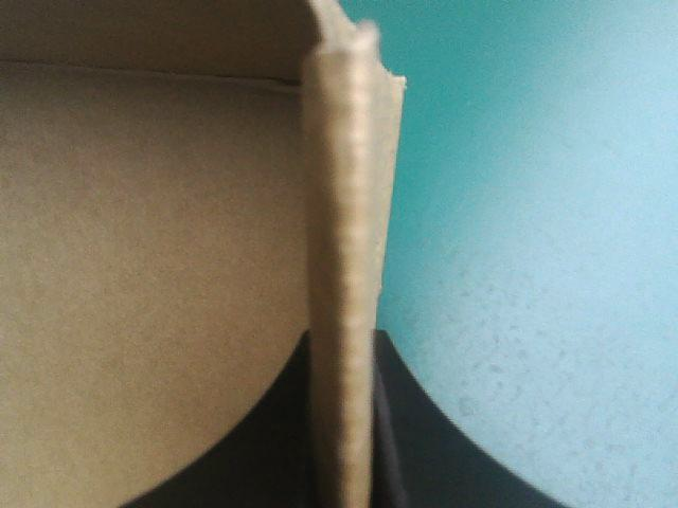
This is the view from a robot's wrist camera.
In camera coordinates, pixel (638, 342) has a depth of 26.7 cm.
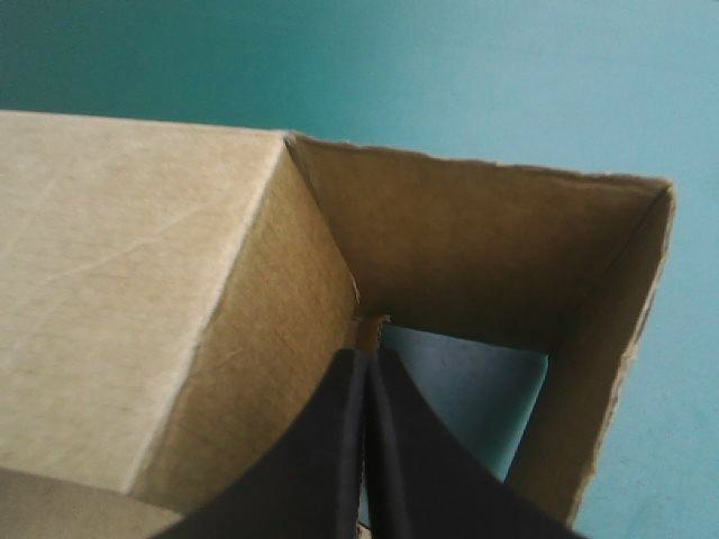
In camera coordinates, pixel (28, 127) has a depth of 19.1 cm.
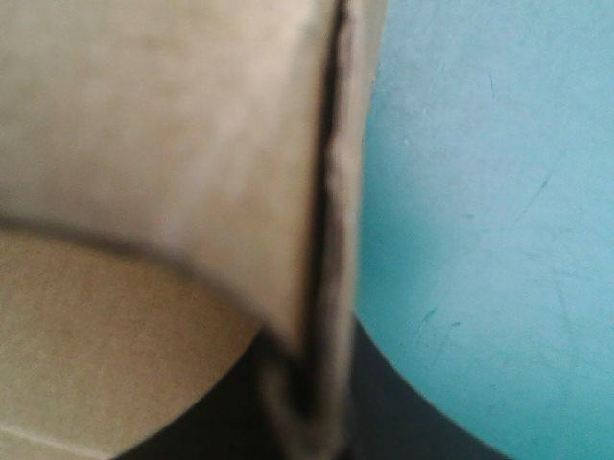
In camera coordinates, pixel (556, 437) has a depth of 23.7 cm.
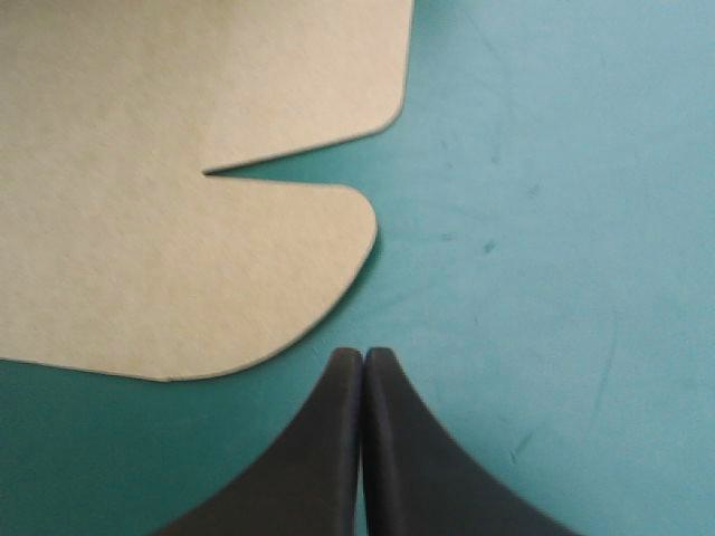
In camera coordinates, pixel (291, 276) has a depth of 25.8 cm.
